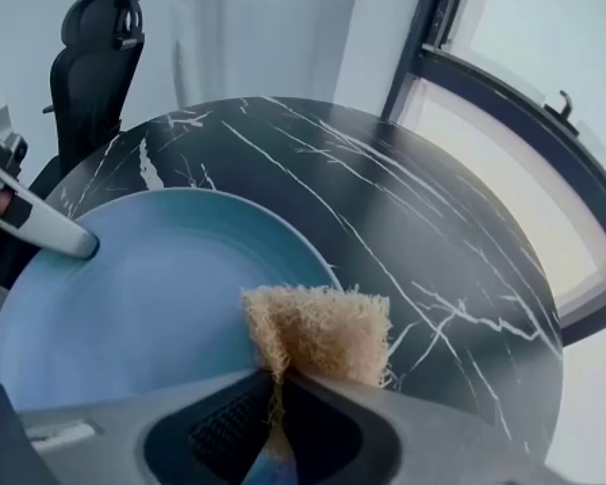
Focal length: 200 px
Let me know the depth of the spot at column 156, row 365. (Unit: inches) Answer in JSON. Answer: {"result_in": 4}
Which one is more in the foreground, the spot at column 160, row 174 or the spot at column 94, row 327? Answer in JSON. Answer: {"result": "spot at column 94, row 327"}
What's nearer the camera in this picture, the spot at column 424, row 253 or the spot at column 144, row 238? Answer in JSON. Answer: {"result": "spot at column 144, row 238"}
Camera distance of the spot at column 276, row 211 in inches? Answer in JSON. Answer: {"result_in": 8}
